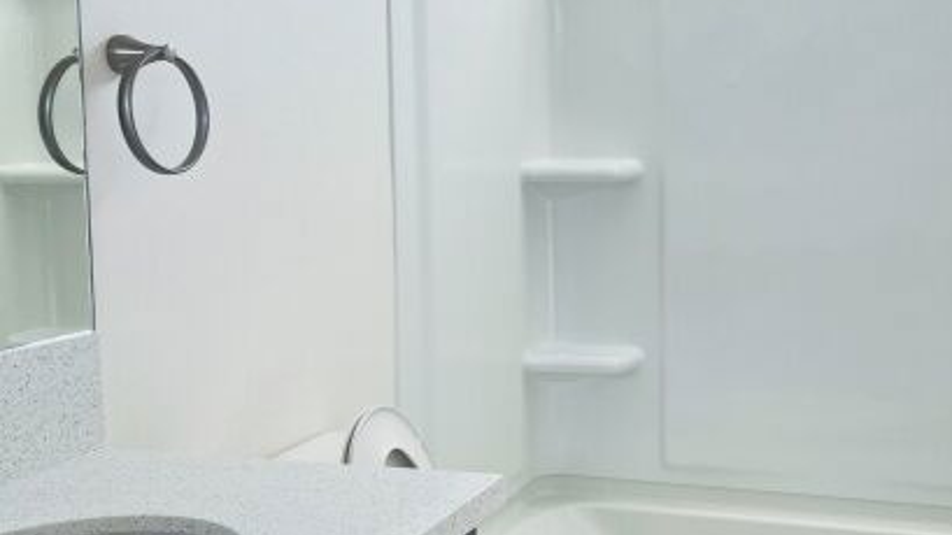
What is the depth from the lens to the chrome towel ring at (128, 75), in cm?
170.3
